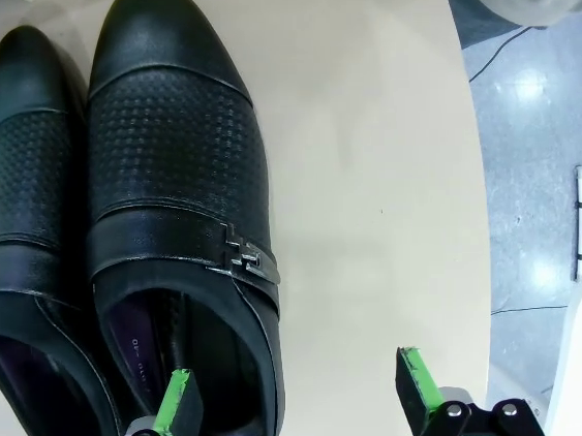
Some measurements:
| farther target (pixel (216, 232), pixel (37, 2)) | pixel (37, 2) |
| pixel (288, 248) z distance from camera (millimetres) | 215 |
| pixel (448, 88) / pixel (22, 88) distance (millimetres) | 246 |
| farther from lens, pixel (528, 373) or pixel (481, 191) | pixel (528, 373) |
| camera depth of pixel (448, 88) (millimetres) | 194 |
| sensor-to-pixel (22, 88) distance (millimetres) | 172 |
